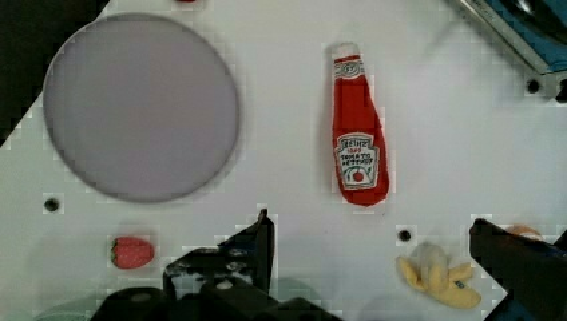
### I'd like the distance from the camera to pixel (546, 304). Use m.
0.123 m

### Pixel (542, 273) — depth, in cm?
12.5 cm

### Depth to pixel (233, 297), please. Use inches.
3.8 in

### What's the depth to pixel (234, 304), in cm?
9.2 cm

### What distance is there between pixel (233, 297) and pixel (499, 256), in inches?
4.1 in

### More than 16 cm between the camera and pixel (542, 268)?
no

